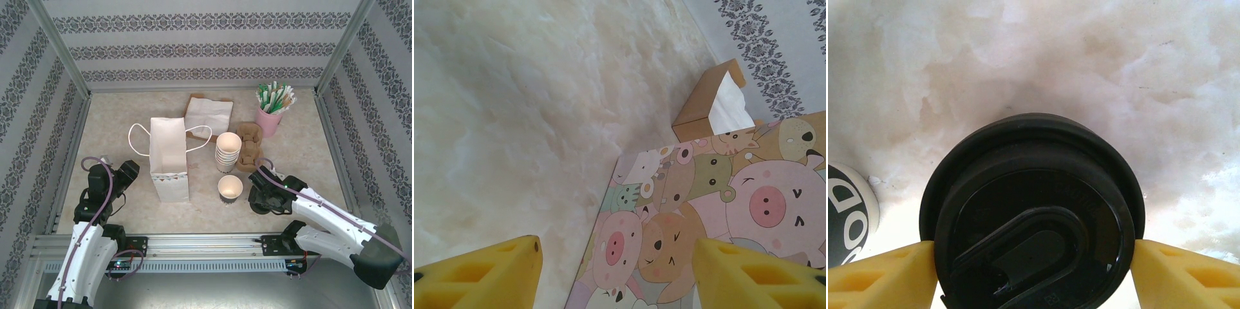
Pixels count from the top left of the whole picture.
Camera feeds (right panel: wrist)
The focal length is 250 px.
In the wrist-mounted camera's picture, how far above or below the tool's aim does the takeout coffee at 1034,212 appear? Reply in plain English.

Relative to where the jaws point in the wrist view, the takeout coffee at 1034,212 is 18 millimeters up.

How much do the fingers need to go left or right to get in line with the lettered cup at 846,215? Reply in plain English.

For the fingers to line up with the lettered cup at 846,215, the hand should shift 96 millimeters to the left.

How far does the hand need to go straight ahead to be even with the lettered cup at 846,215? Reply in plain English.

Along the gripper's pointing direction, the lettered cup at 846,215 lies ahead of the fingertips by 33 millimeters.

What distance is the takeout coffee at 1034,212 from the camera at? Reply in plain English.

The takeout coffee at 1034,212 lies at roughly 86 millimeters from the camera.

